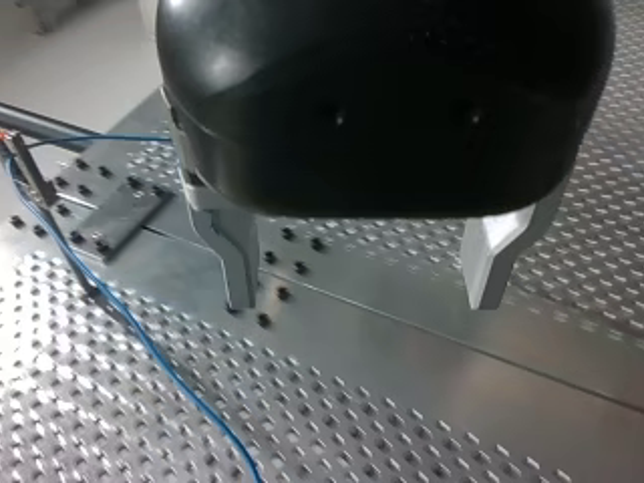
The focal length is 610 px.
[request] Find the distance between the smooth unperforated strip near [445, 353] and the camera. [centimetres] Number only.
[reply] 45.7
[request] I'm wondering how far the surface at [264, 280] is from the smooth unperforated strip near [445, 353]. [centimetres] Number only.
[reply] 16.0
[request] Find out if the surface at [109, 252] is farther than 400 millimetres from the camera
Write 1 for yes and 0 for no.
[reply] 1
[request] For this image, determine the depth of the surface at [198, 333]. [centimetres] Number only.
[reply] 48.0
